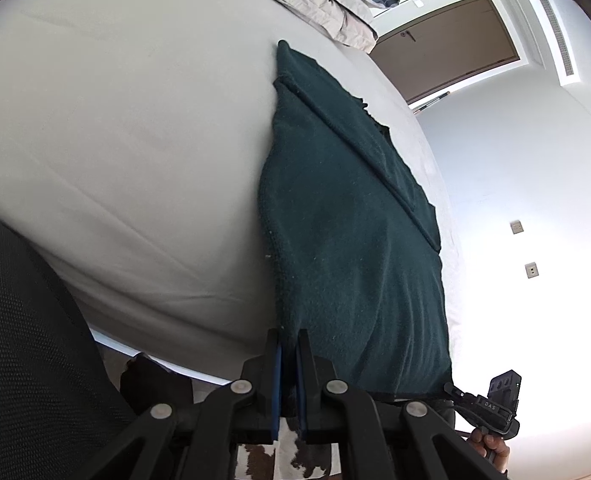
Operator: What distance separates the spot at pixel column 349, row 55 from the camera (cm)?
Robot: 77 cm
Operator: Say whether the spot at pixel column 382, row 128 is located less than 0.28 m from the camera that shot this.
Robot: no
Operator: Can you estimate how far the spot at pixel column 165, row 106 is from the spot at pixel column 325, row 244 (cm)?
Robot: 17 cm
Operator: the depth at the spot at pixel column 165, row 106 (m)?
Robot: 0.16 m
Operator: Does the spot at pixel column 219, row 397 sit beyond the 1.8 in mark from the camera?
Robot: yes
